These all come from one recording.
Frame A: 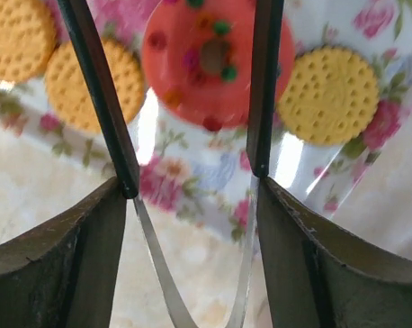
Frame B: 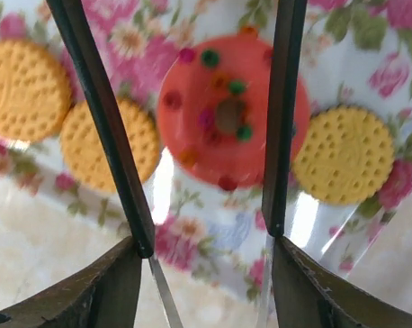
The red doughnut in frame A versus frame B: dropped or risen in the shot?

risen

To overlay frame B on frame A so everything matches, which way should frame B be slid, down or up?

up

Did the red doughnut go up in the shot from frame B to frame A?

yes

